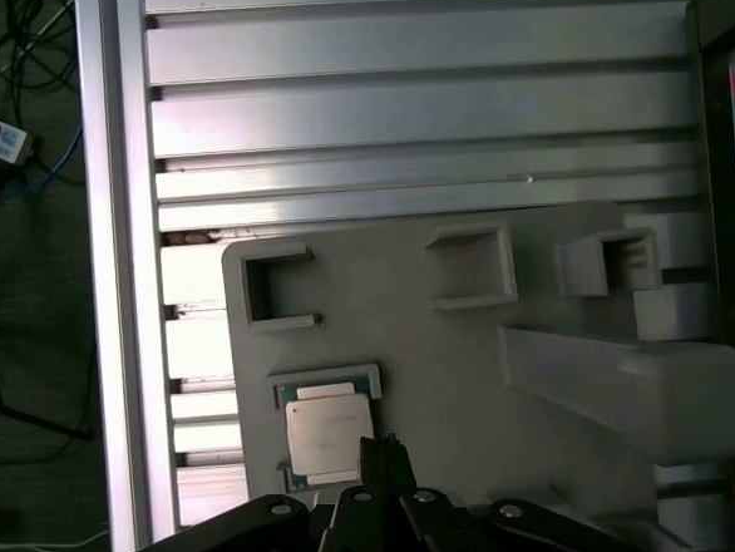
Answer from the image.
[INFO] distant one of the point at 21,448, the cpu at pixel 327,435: the point at 21,448
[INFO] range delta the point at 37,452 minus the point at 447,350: 31.1 inches
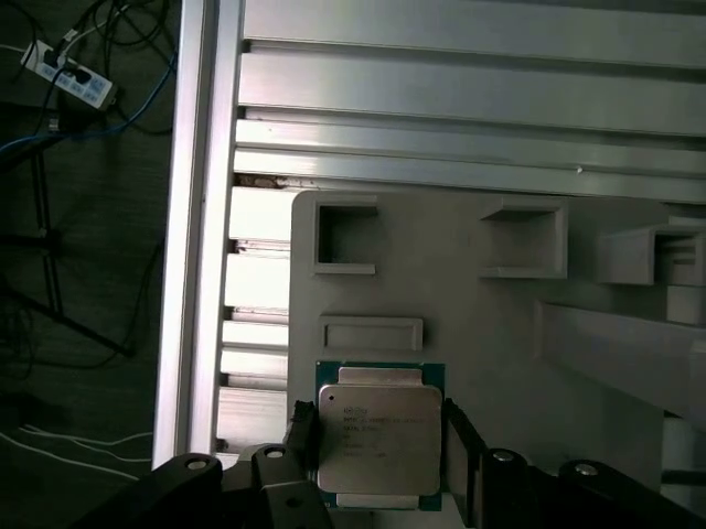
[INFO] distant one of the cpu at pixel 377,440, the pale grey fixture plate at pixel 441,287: the pale grey fixture plate
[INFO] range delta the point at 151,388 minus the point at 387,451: 37.6 inches
